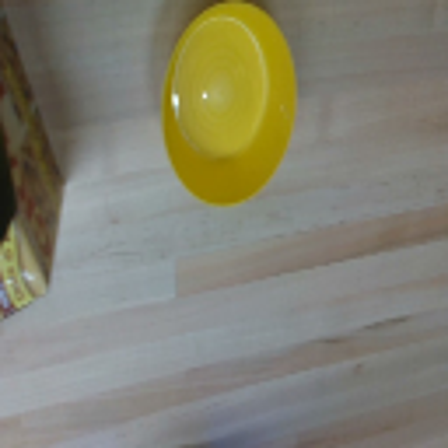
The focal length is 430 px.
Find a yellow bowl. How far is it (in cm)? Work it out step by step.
Location: (232, 92)
Opposite edges: (162, 105), (295, 105)
Size in pixels = 295 - 162 = 133 px
True size ≈ 11.9 cm
Distance from the camera = focal length * true size / size in pixels = 430 * 11.9 / 133 = 38.5 cm
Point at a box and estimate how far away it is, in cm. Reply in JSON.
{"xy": [33, 187], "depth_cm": 30.6}
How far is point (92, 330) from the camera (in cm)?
44.4
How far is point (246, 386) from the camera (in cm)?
52.1
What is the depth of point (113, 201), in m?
0.41
